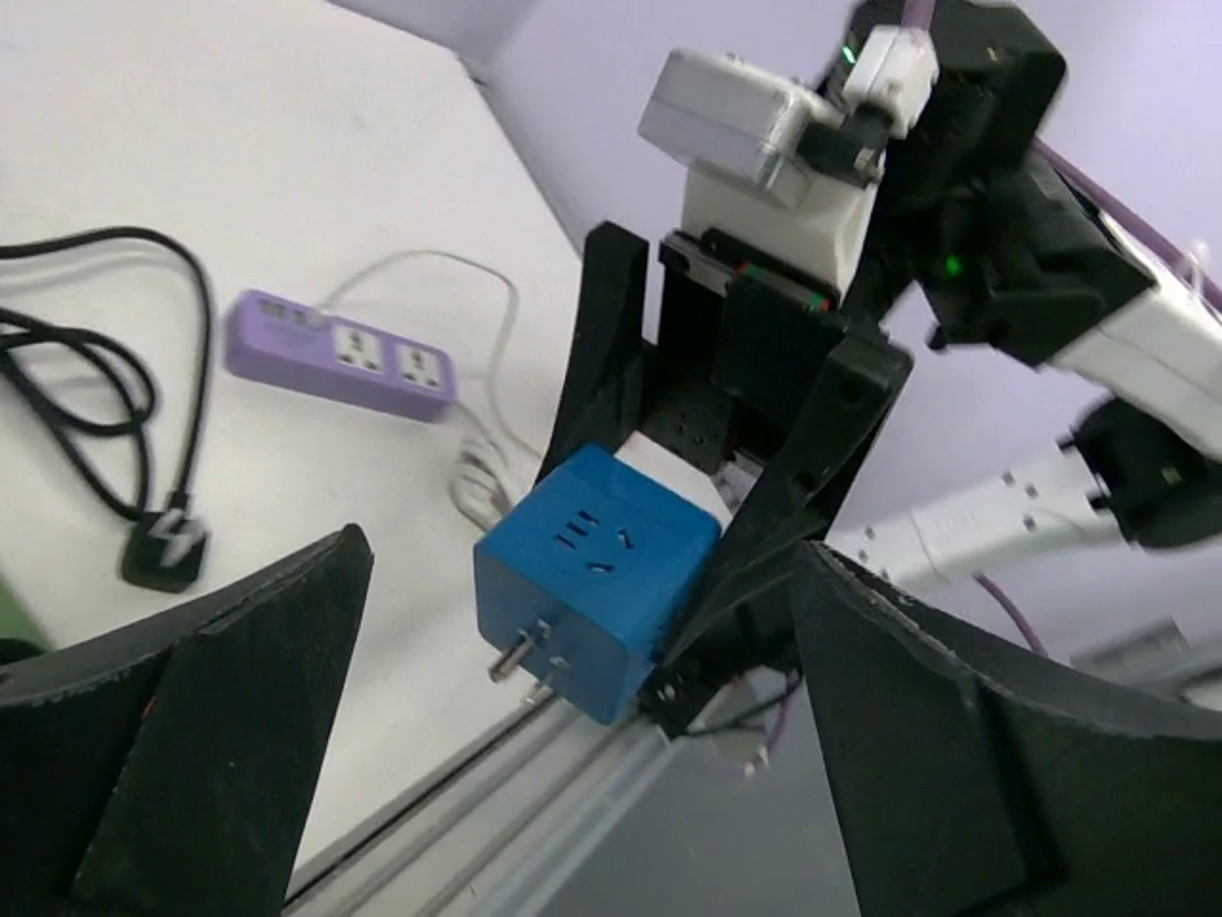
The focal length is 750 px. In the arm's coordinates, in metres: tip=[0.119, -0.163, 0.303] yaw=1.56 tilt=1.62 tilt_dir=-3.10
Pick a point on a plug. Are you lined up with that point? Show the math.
Plug: pixel (602, 574)
Going straight down, the gripper lands at: (86, 857)
Error right in the picture ~ 0.050 m
Error up in the picture ~ 0.043 m
Picture right, in the arm's axes = (cos(yaw), sin(yaw)) = (cos(1.56), sin(1.56)) = (0.011, 1.000)
Picture up, in the arm's axes = (-sin(yaw), cos(yaw)) = (-1.000, 0.011)
Move = error right * picture right + error up * picture up = 0.050 * (0.011, 1.000) + 0.043 * (-1.000, 0.011) = (-0.042, 0.050) m
Goal = tip + move = (0.119, -0.163) + (-0.042, 0.050) = (0.077, -0.113) m
Distance to move = sqrt((-0.042)**2 + 0.050**2) = 0.065 m
Lined up (within 0.02 m)? 0.065 >= 0.02, so no
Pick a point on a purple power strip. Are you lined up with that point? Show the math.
Purple power strip: pixel (342, 354)
Going straight down, the gripper lands at: (86, 857)
Error right in the picture ~ 0.008 m
Error up in the picture ~ 0.305 m
Picture right, in the arm's axes = (cos(yaw), sin(yaw)) = (cos(1.56), sin(1.56)) = (0.011, 1.000)
Picture up, in the arm's axes = (-sin(yaw), cos(yaw)) = (-1.000, 0.011)
Move = error right * picture right + error up * picture up = 0.008 * (0.011, 1.000) + 0.305 * (-1.000, 0.011) = (-0.305, 0.011) m
Goal = tip + move = (0.119, -0.163) + (-0.305, 0.011) = (-0.186, -0.152) m
Distance to move = sqrt((-0.305)**2 + 0.011**2) = 0.305 m
Lined up (within 0.02 m)? 0.305 >= 0.02, so no
